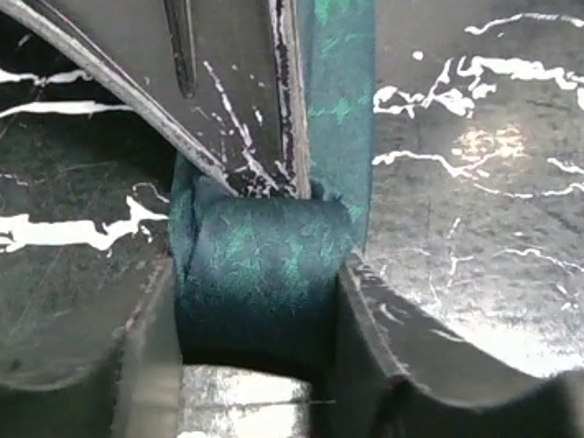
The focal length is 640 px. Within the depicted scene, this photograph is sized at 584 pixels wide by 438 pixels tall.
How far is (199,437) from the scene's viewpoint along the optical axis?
0.14 meters

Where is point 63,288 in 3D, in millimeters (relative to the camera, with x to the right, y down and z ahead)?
(-53, 16, 149)

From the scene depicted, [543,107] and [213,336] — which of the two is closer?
[213,336]

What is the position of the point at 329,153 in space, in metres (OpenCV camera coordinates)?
(0.009, -0.016, 0.159)

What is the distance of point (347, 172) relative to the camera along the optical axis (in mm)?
159

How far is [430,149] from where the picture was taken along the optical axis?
0.563 ft

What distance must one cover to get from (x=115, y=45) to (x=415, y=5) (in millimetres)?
100

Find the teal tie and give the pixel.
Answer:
(329, 18)

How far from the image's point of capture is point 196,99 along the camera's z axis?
0.430 ft

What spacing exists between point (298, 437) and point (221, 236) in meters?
0.05

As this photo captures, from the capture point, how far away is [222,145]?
134mm

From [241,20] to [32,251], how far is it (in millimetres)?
75

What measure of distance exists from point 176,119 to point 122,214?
36 millimetres

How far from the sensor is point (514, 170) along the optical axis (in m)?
0.17

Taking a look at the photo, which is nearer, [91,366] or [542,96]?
[91,366]

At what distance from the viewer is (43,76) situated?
0.17 meters

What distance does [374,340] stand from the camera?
92 millimetres

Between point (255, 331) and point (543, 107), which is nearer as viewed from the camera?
point (255, 331)
